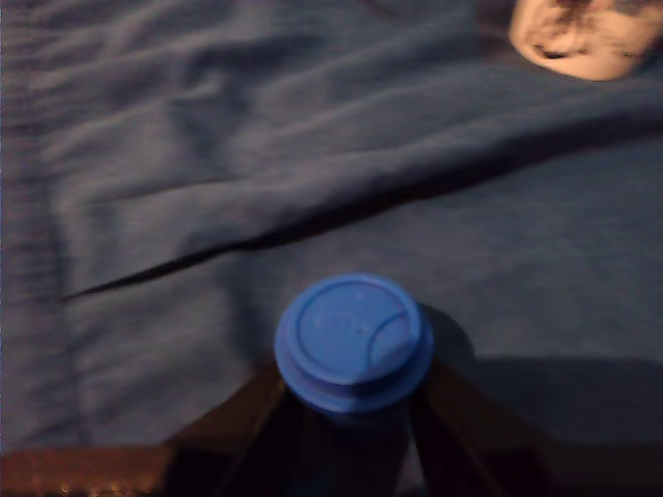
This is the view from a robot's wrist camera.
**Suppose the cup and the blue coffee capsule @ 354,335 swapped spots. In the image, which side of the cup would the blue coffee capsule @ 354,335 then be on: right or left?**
Right

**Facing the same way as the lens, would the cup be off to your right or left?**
Right

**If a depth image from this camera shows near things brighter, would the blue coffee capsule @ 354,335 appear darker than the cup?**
No

